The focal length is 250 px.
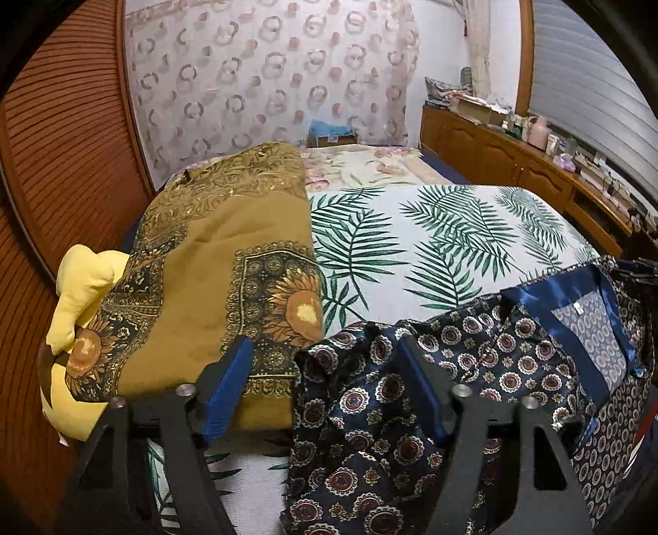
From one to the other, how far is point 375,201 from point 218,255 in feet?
0.714

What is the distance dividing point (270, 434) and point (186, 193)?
0.807ft

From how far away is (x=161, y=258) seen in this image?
0.164 meters

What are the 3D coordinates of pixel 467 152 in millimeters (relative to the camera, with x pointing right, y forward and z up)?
(1091, 1517, 929)

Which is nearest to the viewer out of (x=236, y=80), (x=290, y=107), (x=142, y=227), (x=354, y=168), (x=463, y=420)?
(x=463, y=420)

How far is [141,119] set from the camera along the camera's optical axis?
4.379 feet

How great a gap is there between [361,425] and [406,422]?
0.022 meters

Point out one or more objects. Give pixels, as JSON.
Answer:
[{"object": "small white tag", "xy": [578, 307]}, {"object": "yellow plush toy", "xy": [80, 288]}]

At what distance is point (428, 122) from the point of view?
1.841 metres

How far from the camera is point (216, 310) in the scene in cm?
13.6

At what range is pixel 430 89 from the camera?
167.2 centimetres

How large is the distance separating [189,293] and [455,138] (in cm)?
214.4

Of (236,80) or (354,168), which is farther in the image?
(236,80)

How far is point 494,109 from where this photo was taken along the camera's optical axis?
1189 millimetres

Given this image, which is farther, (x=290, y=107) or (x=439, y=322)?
(x=290, y=107)

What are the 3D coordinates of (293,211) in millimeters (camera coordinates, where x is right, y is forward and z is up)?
(-23, 199, 52)

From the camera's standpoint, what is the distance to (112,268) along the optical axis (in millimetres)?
336

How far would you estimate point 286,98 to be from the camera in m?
1.588
